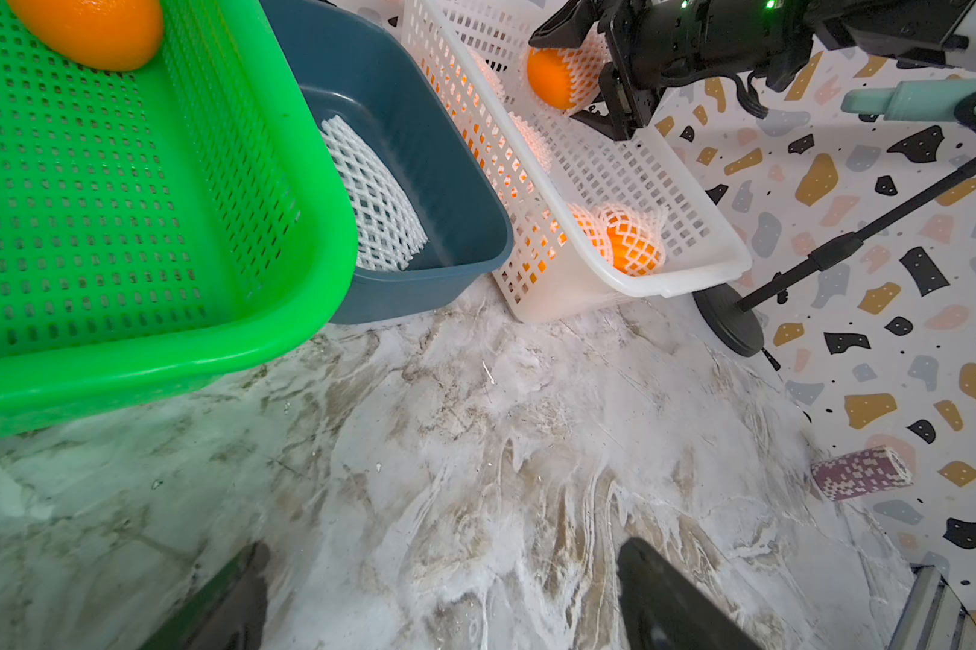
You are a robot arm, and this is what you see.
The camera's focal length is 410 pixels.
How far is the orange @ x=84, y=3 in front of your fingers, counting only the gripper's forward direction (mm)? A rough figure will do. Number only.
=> 213
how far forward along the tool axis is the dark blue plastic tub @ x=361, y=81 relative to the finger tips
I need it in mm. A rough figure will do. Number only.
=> 343
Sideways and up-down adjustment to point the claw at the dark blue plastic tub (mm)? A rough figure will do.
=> 69 to the left and 111 up
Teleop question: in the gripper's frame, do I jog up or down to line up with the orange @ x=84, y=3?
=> up
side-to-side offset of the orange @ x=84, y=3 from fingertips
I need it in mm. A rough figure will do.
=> 196 to the left
